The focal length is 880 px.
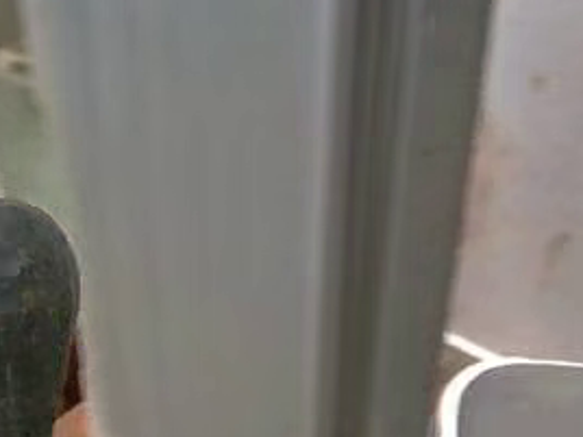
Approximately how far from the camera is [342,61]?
0.799ft

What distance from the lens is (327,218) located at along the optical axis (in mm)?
275

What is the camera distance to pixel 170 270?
0.305m

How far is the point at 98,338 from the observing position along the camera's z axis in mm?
320

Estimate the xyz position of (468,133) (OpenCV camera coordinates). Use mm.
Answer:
(51, -24, 252)

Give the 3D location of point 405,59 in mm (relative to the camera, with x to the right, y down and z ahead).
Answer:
(31, -42, 234)

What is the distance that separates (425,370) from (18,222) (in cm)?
23.0

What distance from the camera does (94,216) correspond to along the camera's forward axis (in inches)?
11.45

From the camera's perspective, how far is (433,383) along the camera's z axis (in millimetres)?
310

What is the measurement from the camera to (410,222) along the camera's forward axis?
26.3cm

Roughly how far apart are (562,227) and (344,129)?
2.631 ft

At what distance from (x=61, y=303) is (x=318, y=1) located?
0.163m

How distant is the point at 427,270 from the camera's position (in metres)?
0.277

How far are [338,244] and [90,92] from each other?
0.090 meters

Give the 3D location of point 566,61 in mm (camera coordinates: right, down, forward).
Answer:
(290, -164, 920)

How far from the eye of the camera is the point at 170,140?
0.908 feet
